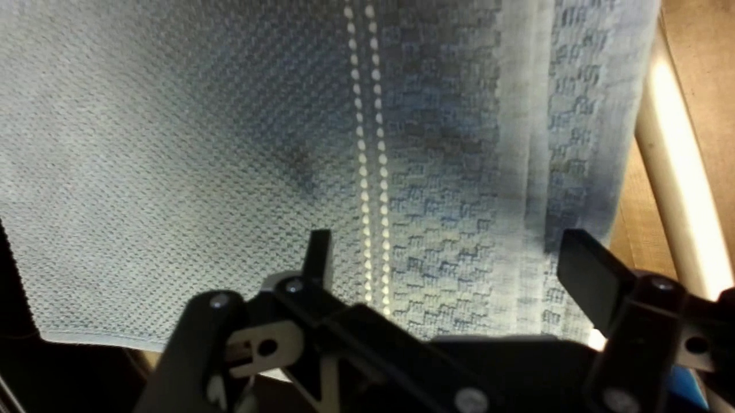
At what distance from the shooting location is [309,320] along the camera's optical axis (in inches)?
3.93

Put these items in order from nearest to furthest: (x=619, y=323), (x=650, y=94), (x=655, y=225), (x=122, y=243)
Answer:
(x=619, y=323)
(x=650, y=94)
(x=655, y=225)
(x=122, y=243)

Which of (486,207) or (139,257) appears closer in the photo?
(486,207)

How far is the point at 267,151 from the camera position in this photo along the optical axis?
0.190m

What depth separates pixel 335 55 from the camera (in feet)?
0.530

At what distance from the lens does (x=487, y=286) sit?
0.180 m

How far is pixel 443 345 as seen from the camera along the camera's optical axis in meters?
0.095

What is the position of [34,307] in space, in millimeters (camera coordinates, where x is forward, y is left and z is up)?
(285, 226, -68)

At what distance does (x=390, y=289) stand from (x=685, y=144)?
16.0cm

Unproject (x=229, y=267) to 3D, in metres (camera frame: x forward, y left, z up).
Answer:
(0.227, 0.075, -0.032)

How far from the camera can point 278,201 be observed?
0.201 m

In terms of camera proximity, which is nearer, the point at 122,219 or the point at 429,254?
the point at 429,254

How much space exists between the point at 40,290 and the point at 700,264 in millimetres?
394

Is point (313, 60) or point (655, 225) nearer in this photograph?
point (313, 60)

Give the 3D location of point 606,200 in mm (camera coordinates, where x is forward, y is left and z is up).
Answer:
(154, -86, 3)

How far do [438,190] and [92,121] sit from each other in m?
0.185

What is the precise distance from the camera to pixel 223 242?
0.223m

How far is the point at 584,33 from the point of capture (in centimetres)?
13.6

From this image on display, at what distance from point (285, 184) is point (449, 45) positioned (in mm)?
96

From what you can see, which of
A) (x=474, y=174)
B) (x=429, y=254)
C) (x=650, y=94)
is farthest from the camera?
(x=650, y=94)

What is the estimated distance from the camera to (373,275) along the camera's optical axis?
19.7cm

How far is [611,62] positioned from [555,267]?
7.8 centimetres

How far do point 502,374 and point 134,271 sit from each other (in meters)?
0.239
